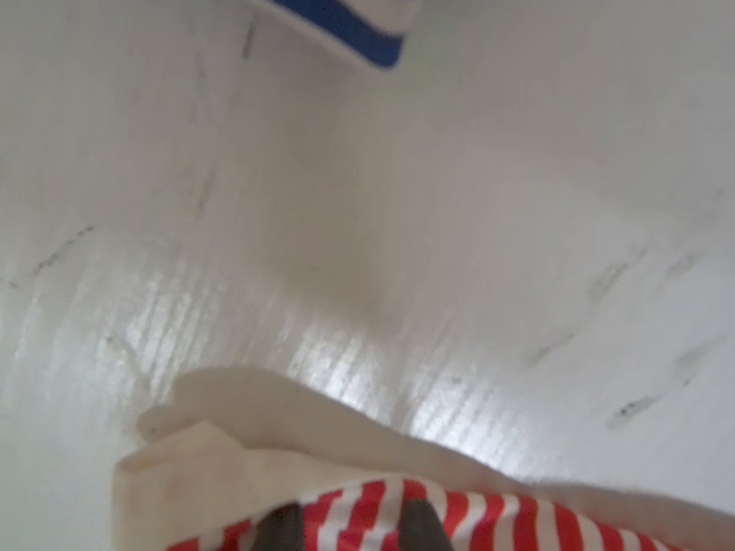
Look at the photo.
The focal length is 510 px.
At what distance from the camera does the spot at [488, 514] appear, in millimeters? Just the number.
109

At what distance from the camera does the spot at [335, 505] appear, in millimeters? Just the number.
99

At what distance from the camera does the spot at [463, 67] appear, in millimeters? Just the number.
75

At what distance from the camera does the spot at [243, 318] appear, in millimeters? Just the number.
92

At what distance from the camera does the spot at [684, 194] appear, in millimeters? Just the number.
86

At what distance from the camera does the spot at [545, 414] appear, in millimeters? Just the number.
105

